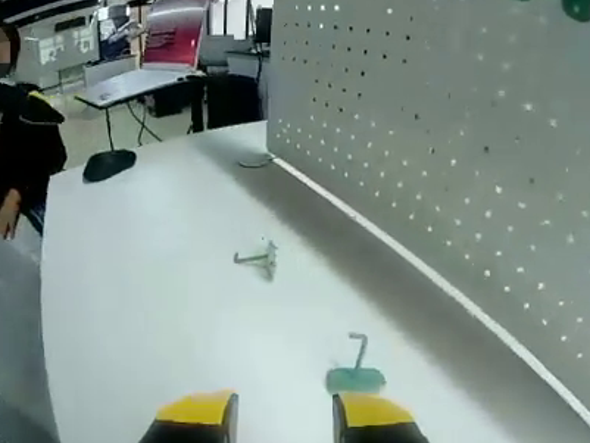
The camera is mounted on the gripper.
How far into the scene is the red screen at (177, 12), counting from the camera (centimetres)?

64.7 cm.

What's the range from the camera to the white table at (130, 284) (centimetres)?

27.1 cm.

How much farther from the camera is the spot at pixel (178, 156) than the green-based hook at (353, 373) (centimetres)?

30.1 cm.

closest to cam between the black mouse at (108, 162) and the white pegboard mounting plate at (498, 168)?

The white pegboard mounting plate.

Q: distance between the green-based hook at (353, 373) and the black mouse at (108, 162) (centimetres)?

48.5 cm.

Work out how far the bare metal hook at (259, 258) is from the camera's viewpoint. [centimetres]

31.7 cm.

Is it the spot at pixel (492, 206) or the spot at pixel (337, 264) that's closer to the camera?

The spot at pixel (492, 206).

